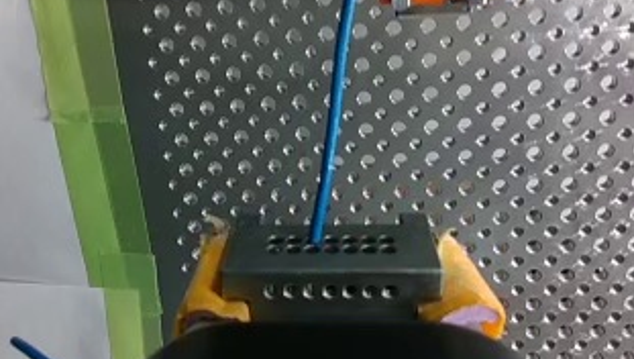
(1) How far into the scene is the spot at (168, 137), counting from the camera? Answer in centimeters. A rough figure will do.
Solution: ~40 centimeters
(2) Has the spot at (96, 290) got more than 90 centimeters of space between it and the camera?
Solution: No
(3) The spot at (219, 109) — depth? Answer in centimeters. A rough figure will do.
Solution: ~39 centimeters
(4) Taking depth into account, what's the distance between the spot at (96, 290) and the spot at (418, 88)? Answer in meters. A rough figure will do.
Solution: ~0.27 meters
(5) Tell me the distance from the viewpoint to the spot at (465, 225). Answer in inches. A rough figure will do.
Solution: ~15 inches
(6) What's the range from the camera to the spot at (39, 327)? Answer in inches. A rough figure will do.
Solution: ~18 inches
